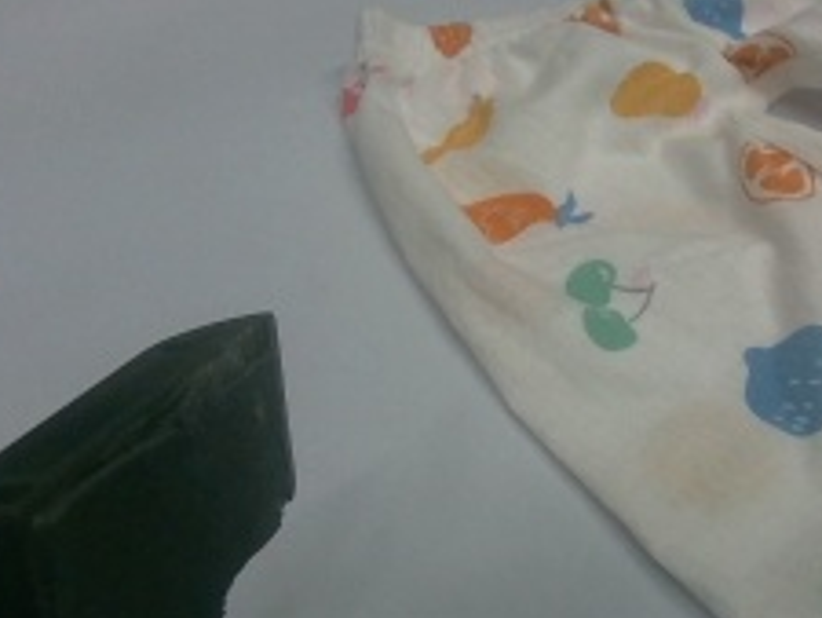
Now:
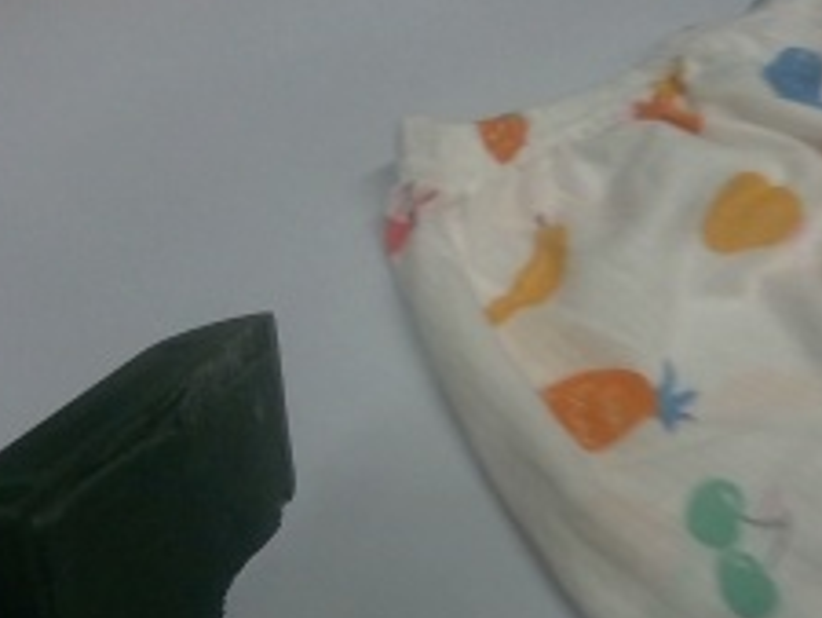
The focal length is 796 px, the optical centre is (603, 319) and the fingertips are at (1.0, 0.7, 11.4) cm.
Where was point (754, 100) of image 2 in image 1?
[671, 18]
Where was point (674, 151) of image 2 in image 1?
[591, 41]
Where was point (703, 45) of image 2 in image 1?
out of view
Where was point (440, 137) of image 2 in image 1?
[394, 29]
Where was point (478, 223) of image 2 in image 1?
[422, 97]
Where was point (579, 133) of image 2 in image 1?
[515, 36]
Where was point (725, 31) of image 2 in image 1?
out of view
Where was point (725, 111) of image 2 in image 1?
[642, 21]
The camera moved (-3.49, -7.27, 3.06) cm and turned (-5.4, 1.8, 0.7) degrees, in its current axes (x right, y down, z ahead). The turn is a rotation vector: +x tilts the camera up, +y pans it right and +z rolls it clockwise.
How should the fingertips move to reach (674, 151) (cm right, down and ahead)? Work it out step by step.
In image 1: (591, 41)
Lens distortion: small
With the camera's turn undone = (591, 41) rotated by (5.4, -1.8, -0.7) degrees = (561, -46)
Parallax in y = -46 − 151 = -197 px
Pixels from centre = -46 − 319 = -365 px
Depth = (focal length × move down − pixels from centre × move ahead) / parallax = (796 × (-7.27) − (-365) × 3.06) / (-197) = (-5786.92 − (-1116.9)) / (-197) = -4670.02 / (-197) = 23.7 cm
Right of the camera = (x − centre x) × depth / focal length = (674 − 603) × 23.7 / 796 = 2.1 cm
Down from the camera = (y − centre y) × depth / focal length = (151 − 319) × 23.7 / 796 = -5.0 cm
From the fingertips = (right, down, depth) − fingertips = (2.1, -5.0, 23.7) − (1.0, 0.7, 11.4) = (1.1, -5.7, 12.3) cm
Between the fingers? no
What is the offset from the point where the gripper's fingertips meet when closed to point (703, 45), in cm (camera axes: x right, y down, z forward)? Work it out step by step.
In image 1: out of view, so can't triangulate
Depth by eye ≈ 27.0 cm
Right of the camera = (x − centre x) × depth / focal length = (703 − 603) × 27.0 / 796 = 3.4 cm
Down from the camera = (y − centre y) × depth / focal length = (45 − 319) × 27.0 / 796 = -9.3 cm
From the fingertips = (right, down, depth) − fingertips = (3.4, -9.3, 27.0) − (1.0, 0.7, 11.4) = (2.4, -10.0, 15.6) cm
Between the fingers? no
